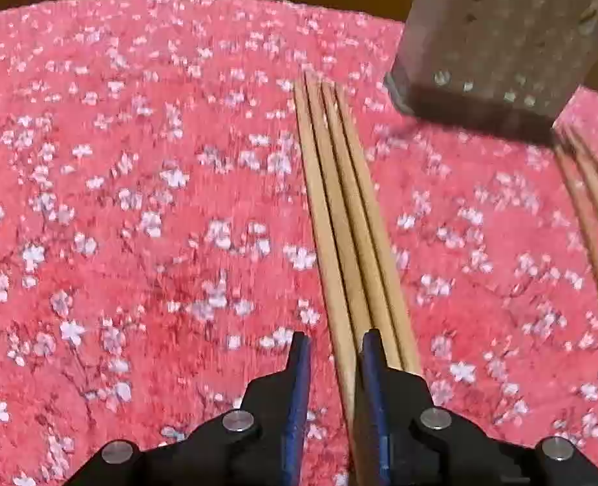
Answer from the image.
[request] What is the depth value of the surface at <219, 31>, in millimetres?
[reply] around 278 millimetres
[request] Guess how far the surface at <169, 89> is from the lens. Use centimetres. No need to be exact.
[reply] around 22 centimetres
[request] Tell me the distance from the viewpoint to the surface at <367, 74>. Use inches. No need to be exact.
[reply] around 10 inches
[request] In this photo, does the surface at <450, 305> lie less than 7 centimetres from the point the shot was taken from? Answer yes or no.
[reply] no
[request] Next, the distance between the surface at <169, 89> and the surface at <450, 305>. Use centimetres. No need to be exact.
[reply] around 20 centimetres
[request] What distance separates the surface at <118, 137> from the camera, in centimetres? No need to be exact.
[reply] around 19 centimetres
